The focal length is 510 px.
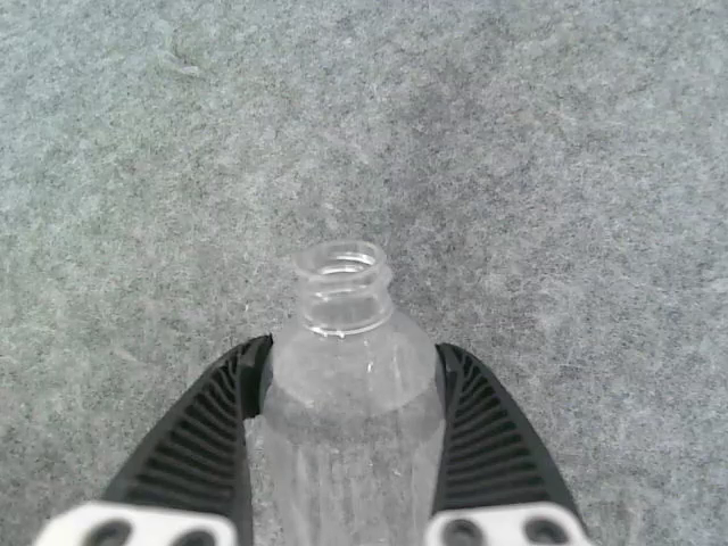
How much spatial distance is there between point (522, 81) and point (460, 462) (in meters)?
0.181

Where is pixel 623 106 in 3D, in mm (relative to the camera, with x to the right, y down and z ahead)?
(103, -69, 212)

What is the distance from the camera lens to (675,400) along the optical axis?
0.181 metres

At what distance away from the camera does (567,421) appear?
18.4cm

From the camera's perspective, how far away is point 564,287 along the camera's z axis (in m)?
0.197

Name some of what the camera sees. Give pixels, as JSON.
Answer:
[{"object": "clear bottle", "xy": [347, 342]}]

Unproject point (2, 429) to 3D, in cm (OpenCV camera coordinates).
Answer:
(-15.4, 6.4, 21.2)

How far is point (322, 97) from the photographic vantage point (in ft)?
0.764

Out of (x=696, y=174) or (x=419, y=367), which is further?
(x=696, y=174)

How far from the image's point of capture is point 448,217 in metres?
0.209

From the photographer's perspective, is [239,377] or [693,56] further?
[693,56]

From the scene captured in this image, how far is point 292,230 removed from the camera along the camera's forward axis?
8.54 inches

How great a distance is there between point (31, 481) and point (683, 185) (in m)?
0.283

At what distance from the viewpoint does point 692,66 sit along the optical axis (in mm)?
213

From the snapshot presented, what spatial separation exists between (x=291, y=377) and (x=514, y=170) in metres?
0.135

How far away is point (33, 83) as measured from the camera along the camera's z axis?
10.17 inches

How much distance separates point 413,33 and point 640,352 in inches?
6.56

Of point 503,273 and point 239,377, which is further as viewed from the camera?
point 503,273
